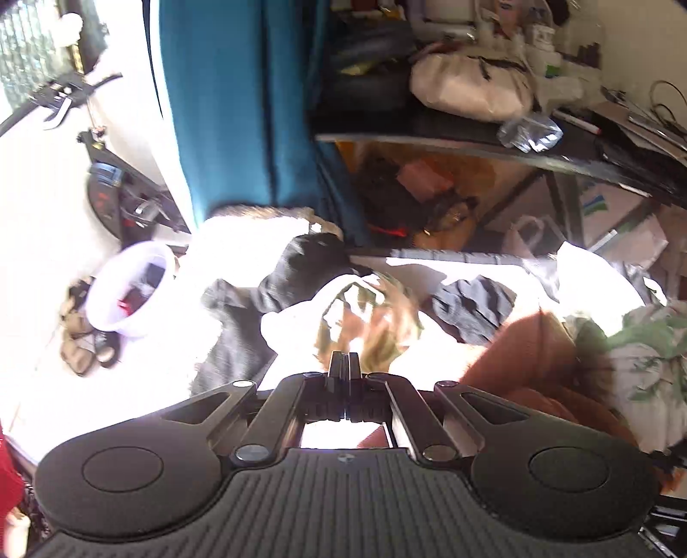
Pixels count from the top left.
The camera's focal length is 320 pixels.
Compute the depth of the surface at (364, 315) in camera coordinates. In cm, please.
Approximately 36.7 cm
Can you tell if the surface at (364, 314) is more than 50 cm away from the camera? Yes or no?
No
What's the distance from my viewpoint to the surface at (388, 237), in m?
Approximately 0.726 m
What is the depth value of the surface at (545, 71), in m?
Approximately 0.453 m
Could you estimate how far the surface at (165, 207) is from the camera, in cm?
Approximately 96.3 cm
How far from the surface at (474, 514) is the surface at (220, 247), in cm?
Approximately 46.7 cm
